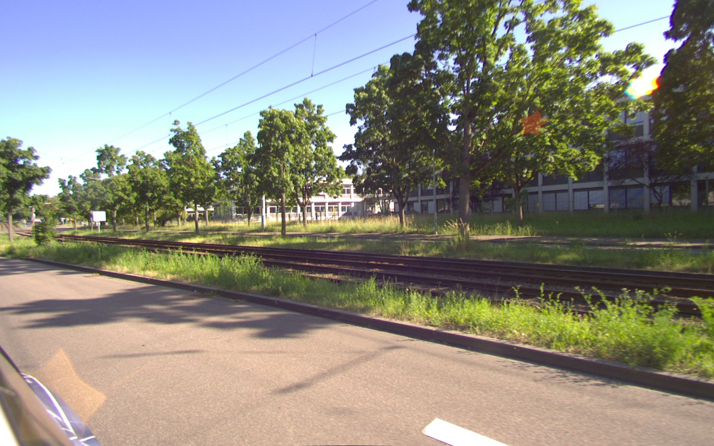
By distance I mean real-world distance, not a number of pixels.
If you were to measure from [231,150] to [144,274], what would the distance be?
38.5m

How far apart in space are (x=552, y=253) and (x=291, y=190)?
52.9 feet

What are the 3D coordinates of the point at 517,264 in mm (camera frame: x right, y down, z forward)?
(5193, 1295, 11610)

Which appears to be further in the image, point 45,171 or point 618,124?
point 45,171

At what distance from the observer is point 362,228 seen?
39.0 m

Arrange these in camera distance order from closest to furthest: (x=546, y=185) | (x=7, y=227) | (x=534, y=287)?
1. (x=534, y=287)
2. (x=7, y=227)
3. (x=546, y=185)

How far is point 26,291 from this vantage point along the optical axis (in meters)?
8.84

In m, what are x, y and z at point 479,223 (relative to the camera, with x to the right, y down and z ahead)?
(12.68, 0.21, 36.66)

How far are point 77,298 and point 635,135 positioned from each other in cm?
1592

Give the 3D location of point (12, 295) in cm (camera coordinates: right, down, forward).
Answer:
(-763, 162, 835)

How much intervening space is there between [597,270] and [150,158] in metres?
41.0

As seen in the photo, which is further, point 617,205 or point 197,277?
point 617,205

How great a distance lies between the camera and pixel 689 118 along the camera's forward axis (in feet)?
59.7

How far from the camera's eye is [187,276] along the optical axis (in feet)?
30.5

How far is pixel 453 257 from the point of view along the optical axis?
535 inches

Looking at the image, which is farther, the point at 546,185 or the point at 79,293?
the point at 546,185

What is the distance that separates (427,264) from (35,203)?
29527 mm

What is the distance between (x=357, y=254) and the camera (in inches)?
632

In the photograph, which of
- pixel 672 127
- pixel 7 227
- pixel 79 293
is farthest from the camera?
pixel 7 227

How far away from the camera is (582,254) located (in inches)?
438

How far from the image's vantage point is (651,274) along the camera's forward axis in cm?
945

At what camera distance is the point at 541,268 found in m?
10.4

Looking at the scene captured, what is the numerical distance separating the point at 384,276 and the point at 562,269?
5225 millimetres
